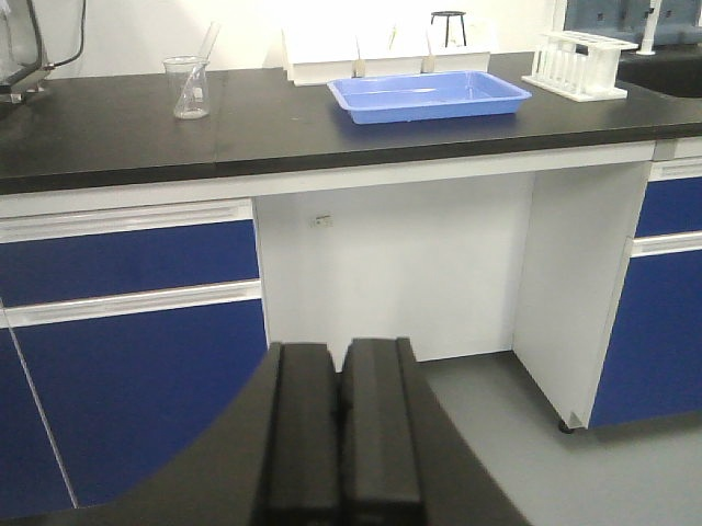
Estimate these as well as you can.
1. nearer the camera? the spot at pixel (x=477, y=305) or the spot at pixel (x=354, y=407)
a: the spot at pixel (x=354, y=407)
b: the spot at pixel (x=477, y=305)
a: the spot at pixel (x=354, y=407)
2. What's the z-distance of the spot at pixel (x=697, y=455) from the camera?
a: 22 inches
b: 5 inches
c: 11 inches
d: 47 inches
d: 47 inches
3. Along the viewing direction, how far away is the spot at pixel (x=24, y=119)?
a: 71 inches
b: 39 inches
b: 39 inches
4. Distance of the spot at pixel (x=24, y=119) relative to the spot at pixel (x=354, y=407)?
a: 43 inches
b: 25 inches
a: 43 inches
